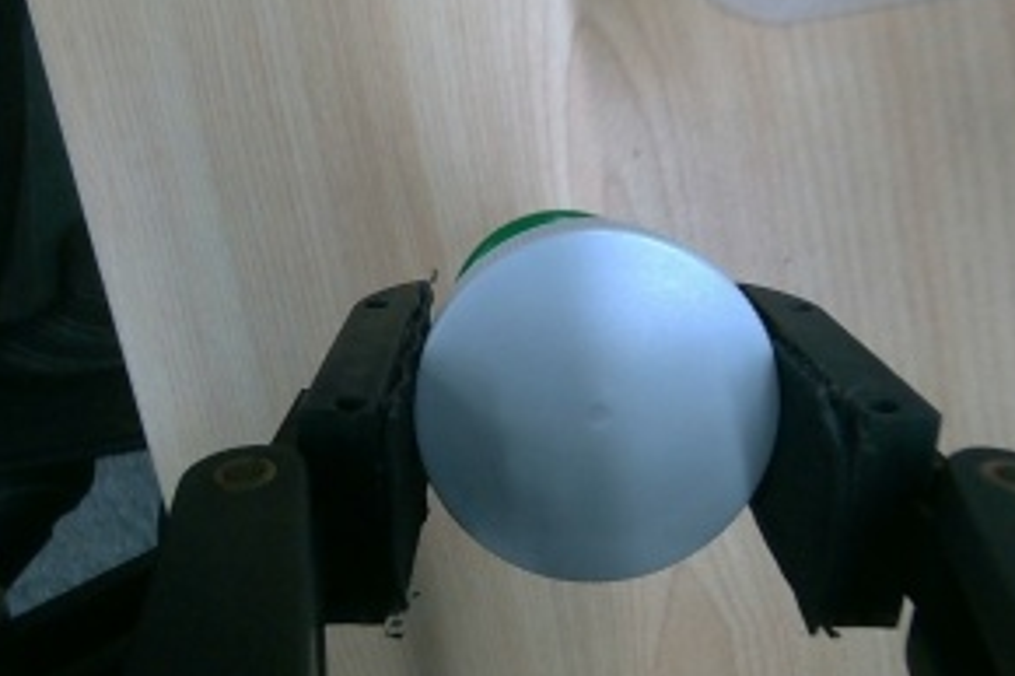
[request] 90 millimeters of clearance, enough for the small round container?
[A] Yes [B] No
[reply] A
